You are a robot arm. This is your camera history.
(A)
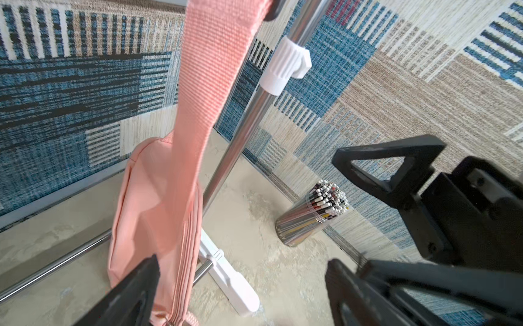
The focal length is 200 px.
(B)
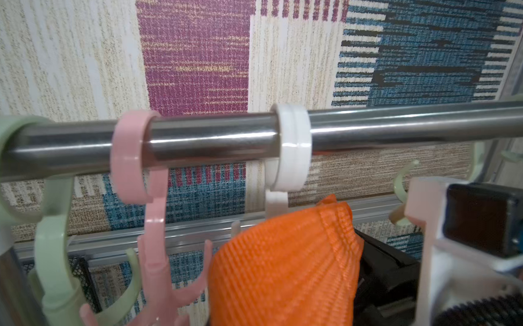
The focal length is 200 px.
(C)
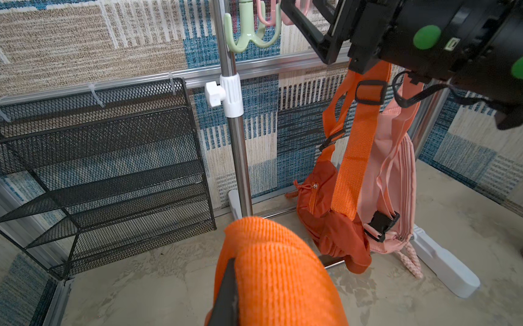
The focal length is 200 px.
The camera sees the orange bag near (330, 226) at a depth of 429 mm.
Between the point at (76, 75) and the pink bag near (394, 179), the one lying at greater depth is the pink bag near (394, 179).
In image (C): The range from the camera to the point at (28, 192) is 378 mm.
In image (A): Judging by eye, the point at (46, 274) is 288 mm from the camera.
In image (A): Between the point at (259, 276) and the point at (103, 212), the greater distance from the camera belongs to the point at (259, 276).
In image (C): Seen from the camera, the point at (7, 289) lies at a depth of 362 mm.
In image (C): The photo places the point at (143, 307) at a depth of 417 mm.
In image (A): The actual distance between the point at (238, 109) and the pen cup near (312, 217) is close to 428 mm.
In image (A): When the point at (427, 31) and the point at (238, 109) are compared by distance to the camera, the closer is the point at (427, 31).
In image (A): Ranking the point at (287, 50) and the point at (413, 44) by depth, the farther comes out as the point at (413, 44).
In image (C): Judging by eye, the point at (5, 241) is 374 mm from the camera.
